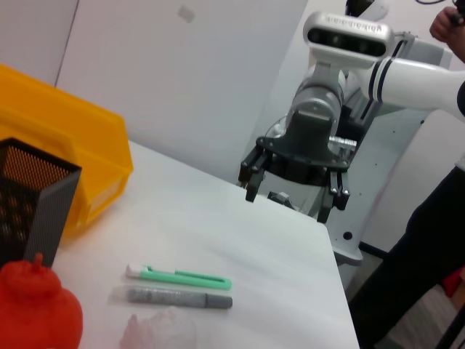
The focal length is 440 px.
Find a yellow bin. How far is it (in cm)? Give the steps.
Position in the image: (96, 141)
Endpoints: (23, 75), (112, 201)
Span in the image = √((112 - 23)² + (201 - 75)²) = 154 px
Real span ≈ 19.4 cm
Depth = focal length · real span / span in the image = 440 · 19.4 / 154 = 55.4 cm
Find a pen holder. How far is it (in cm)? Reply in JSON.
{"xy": [38, 181], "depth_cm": 40.8}
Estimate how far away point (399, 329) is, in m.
2.076
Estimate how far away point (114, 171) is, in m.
0.566
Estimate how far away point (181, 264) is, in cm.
53.0
